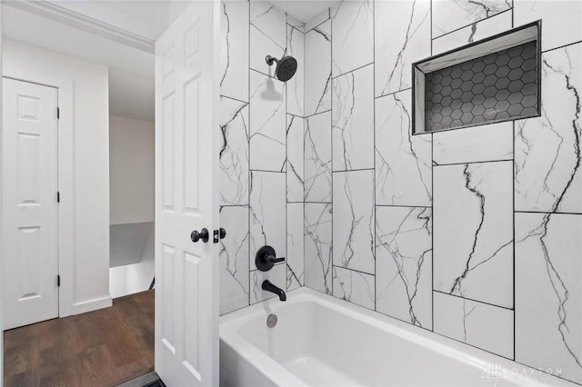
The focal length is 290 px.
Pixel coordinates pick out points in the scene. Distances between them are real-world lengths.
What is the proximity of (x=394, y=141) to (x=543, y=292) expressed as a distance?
907 millimetres

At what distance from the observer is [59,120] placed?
101 inches

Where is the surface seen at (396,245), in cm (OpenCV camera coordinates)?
(57, 28, 155)

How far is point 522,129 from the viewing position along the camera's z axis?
1.15 meters

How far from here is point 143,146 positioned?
510 centimetres

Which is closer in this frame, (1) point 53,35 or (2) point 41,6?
(2) point 41,6

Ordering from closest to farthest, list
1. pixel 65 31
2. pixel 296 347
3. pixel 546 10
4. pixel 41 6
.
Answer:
pixel 546 10
pixel 41 6
pixel 296 347
pixel 65 31

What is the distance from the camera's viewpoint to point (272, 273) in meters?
1.88

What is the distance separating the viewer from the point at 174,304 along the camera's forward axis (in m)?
1.53

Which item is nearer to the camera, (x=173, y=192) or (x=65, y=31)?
(x=173, y=192)

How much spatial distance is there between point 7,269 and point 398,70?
3.24 meters

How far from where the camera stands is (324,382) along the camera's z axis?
5.38 ft

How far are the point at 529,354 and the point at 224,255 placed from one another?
4.80ft

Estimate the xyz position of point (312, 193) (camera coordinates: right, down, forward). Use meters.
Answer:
(0.15, 0.00, 2.01)

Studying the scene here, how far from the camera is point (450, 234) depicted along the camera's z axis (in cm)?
135

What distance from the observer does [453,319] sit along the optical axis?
1.35 m

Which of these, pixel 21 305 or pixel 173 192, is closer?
pixel 173 192

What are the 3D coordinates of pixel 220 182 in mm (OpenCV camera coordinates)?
(-403, -65, 1630)

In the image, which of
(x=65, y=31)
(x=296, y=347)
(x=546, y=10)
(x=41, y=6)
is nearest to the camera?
(x=546, y=10)

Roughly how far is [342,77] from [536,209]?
1.23 meters

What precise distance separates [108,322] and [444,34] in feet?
10.4

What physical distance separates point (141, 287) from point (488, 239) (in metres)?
6.26

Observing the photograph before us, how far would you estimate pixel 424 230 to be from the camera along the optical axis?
1441mm
